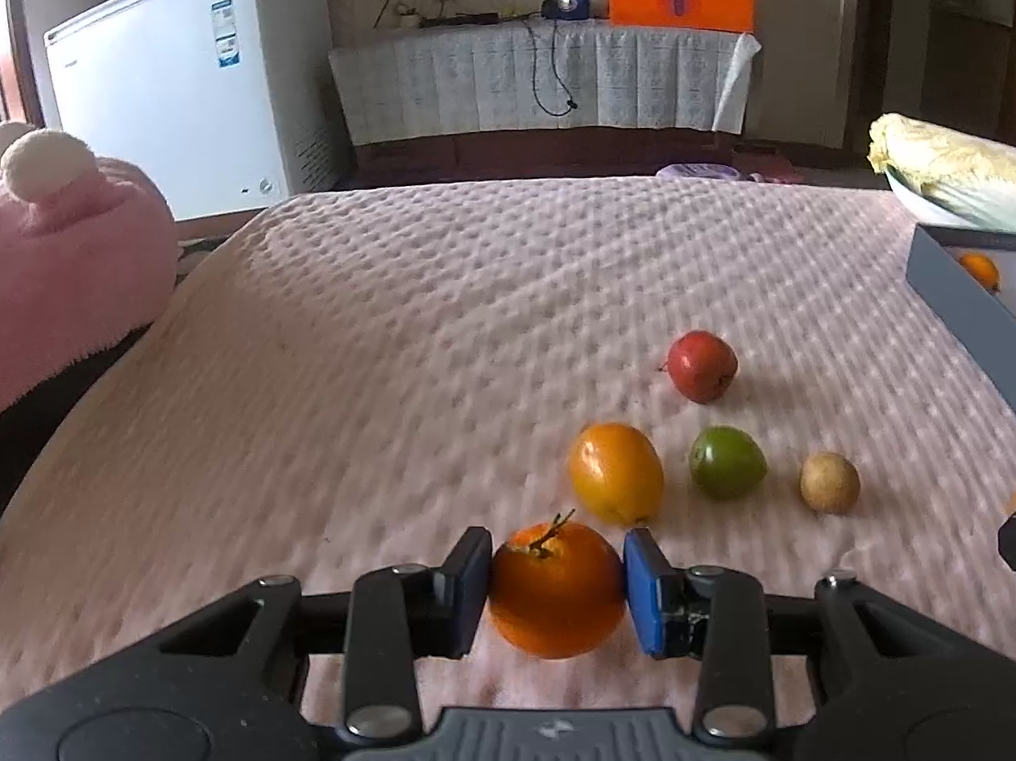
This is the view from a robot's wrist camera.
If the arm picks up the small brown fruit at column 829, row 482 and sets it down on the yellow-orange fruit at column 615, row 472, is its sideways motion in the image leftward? yes
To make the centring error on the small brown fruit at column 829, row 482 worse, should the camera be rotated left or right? left
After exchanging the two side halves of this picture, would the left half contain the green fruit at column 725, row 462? yes
